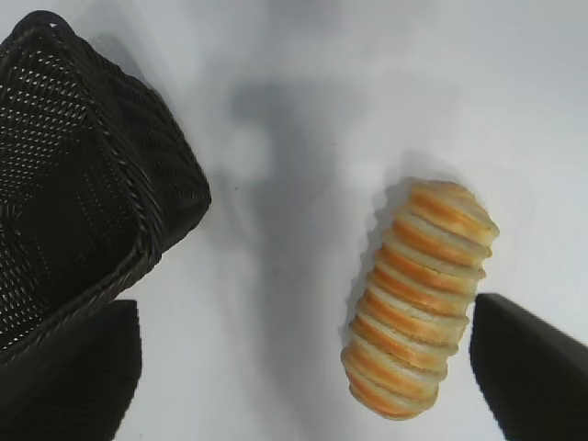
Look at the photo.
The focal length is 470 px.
Please tell me the depth of the bread at <417, 298> as seen from the camera. A rough figure will do.
=> approx. 0.26 meters
Which is nearer to the camera, would you say: the point at <191, 415> or the point at <445, 337>?
=> the point at <445, 337>
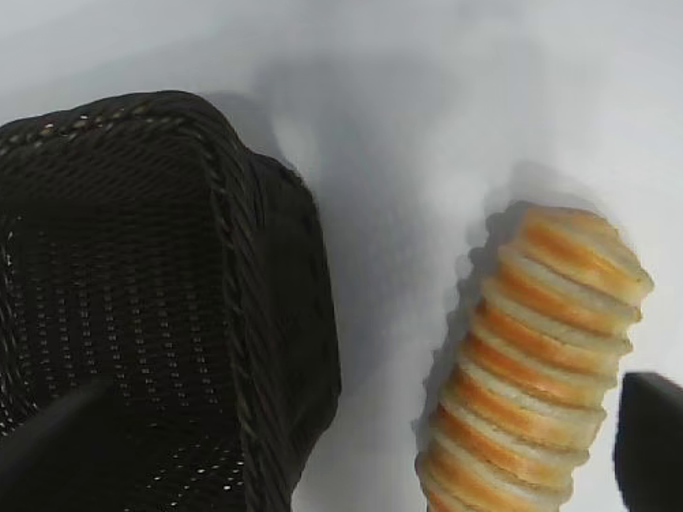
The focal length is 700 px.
Please tell me the depth of the point at <17, 362> as seen from the camera. A rough figure will do.
=> approx. 0.41 meters
Which is nearer to the camera, would you say: the point at <111, 252> or the bread at <530, 379>?
=> the bread at <530, 379>
